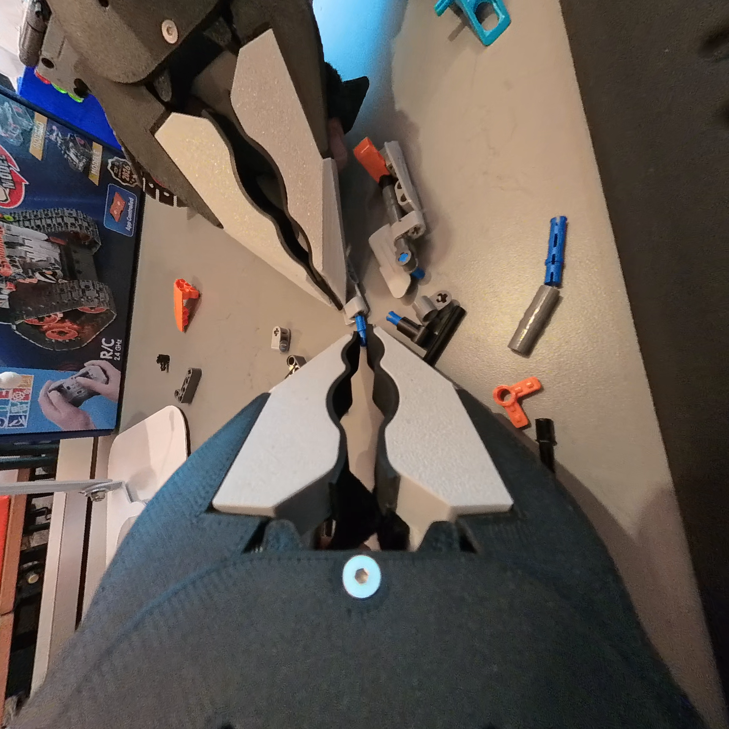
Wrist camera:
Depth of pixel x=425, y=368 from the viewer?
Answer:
The depth is 105 mm.
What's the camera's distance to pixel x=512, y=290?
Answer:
It's roughly 117 mm from the lens.
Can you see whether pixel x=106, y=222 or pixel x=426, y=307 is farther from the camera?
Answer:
Pixel x=106, y=222, by depth.
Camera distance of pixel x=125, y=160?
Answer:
Roughly 351 mm.
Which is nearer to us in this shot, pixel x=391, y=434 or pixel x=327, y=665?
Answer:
The closer one is pixel x=327, y=665.
